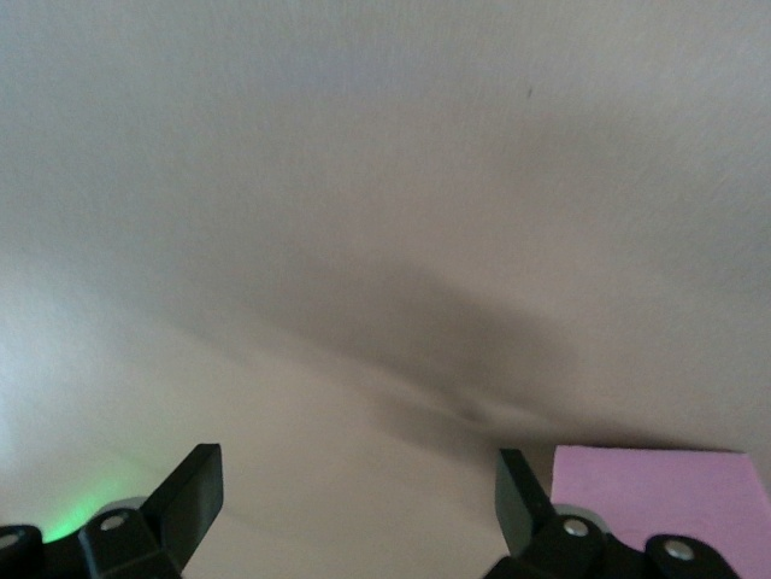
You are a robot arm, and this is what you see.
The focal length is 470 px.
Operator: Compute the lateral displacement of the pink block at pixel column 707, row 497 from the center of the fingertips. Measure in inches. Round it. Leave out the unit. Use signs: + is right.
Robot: 4
